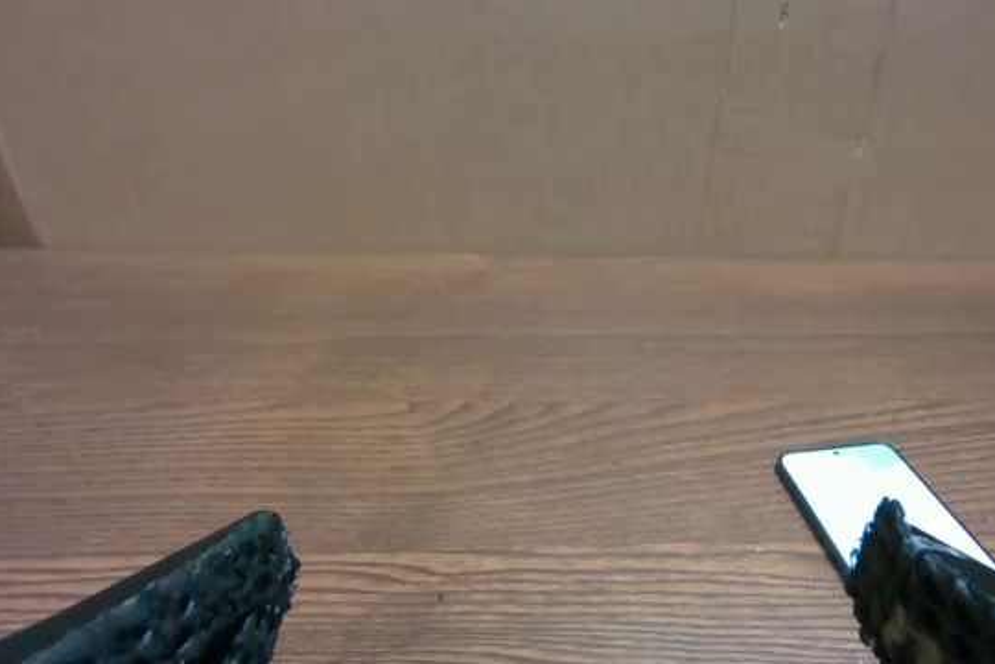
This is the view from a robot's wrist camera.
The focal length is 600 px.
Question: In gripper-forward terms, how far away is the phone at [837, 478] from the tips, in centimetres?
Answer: 19.8 cm.

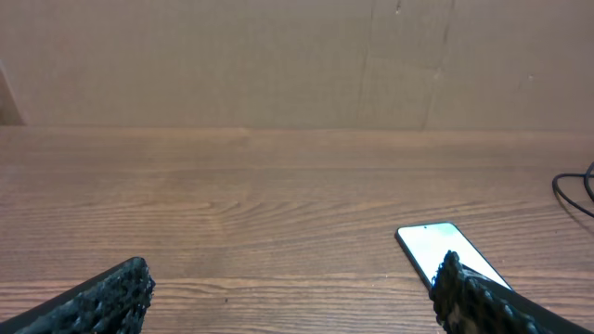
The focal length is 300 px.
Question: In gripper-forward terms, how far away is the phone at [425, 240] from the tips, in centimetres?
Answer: 19.7 cm.

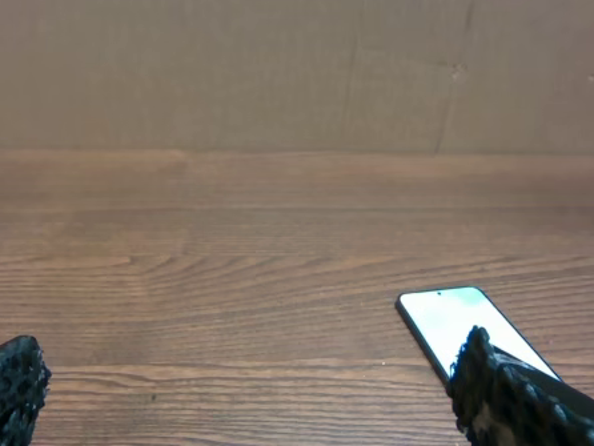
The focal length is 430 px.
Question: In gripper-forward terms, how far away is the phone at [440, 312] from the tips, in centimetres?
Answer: 19.8 cm.

